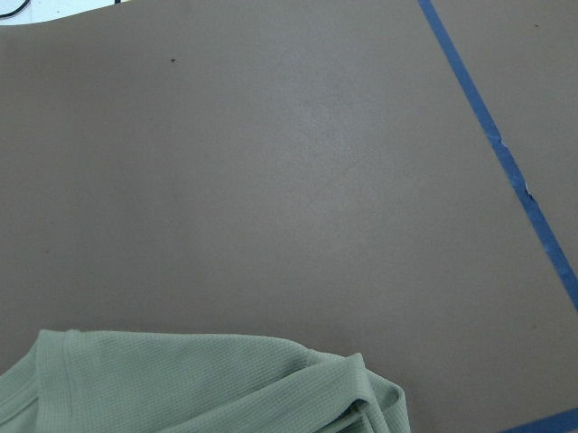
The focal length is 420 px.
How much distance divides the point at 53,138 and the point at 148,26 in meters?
0.125

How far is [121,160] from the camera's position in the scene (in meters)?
0.310

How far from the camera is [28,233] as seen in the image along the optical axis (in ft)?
0.960

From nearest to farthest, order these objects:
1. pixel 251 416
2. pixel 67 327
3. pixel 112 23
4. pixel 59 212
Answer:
pixel 251 416 < pixel 67 327 < pixel 59 212 < pixel 112 23

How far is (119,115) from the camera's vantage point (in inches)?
12.82

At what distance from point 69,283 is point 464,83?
0.319m

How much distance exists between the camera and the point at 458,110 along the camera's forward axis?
0.312 metres

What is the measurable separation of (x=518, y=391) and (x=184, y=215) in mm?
234

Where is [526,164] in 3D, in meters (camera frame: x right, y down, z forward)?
(0.166, -0.036, 0.293)

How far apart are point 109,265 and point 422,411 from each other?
21.6 centimetres

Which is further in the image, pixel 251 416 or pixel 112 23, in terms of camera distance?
pixel 112 23

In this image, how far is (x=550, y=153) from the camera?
11.61 inches

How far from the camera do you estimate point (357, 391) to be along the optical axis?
0.234 m

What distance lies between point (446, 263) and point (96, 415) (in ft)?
0.763

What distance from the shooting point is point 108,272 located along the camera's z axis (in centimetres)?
27.8

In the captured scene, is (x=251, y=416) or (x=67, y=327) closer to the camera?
(x=251, y=416)

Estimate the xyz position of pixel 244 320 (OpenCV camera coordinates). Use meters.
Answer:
(-0.028, 0.066, 0.260)

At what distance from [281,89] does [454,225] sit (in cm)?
16.4

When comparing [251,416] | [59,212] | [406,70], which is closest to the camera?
[251,416]

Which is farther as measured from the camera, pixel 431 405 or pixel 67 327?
pixel 67 327

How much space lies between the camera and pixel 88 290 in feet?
0.900

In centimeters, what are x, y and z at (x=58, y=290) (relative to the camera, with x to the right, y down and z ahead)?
(-15.3, 5.0, 27.6)

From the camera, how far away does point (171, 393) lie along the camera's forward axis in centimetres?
24.6
